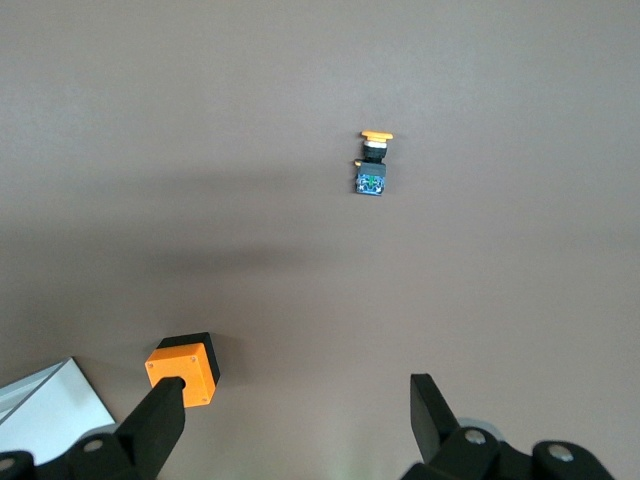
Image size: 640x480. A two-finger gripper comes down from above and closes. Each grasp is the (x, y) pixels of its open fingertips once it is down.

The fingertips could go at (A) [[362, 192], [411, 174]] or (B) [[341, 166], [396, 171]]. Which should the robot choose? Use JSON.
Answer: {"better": "B", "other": "finger_hits_object"}

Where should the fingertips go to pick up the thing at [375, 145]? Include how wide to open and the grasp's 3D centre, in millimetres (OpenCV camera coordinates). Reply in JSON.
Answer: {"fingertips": [[347, 160], [391, 164]], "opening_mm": 57, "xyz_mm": [60, -101, 493]}

